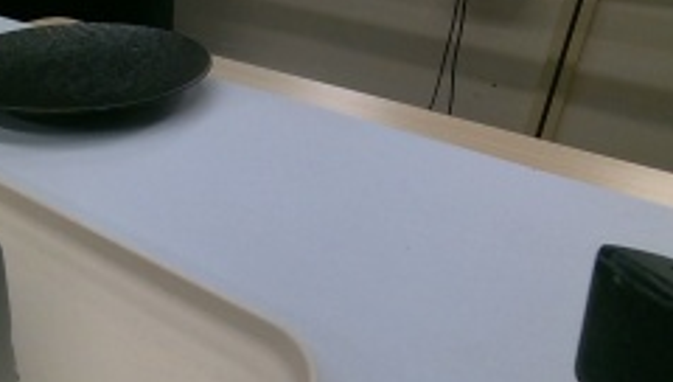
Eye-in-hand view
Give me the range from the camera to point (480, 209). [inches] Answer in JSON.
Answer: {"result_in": 14.2}
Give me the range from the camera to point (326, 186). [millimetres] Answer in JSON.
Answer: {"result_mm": 366}
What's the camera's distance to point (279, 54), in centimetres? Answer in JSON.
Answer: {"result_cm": 176.1}
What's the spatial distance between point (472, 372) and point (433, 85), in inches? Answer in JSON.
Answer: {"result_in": 55.6}
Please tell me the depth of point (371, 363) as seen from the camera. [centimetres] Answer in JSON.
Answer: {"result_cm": 24.6}
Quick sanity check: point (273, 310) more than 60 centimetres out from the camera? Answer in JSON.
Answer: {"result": false}
